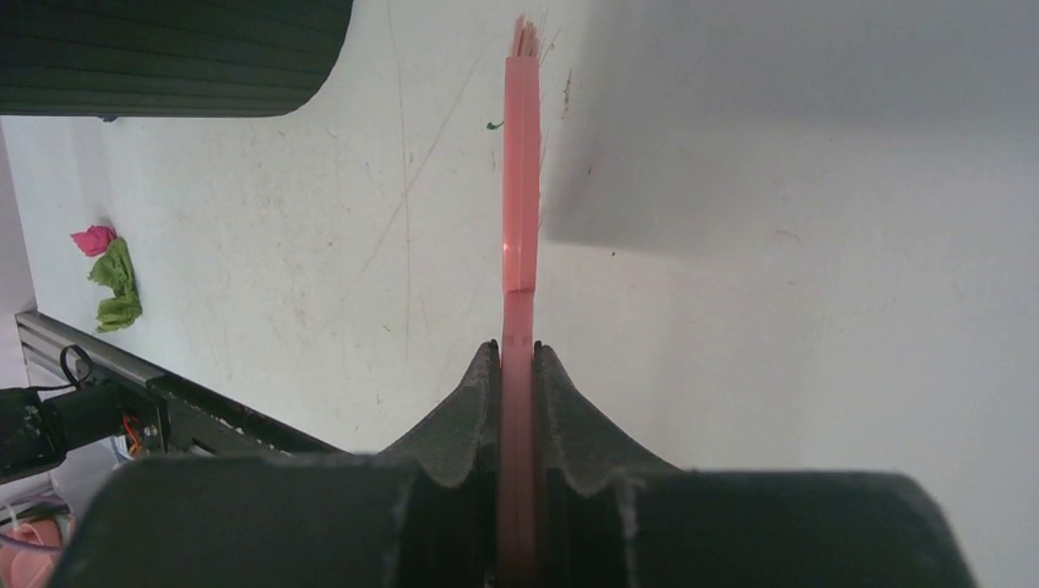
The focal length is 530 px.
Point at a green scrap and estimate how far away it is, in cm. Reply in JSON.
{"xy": [120, 309], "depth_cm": 54.0}
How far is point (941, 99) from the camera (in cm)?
19.4
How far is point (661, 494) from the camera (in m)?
0.03
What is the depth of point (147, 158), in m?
0.49
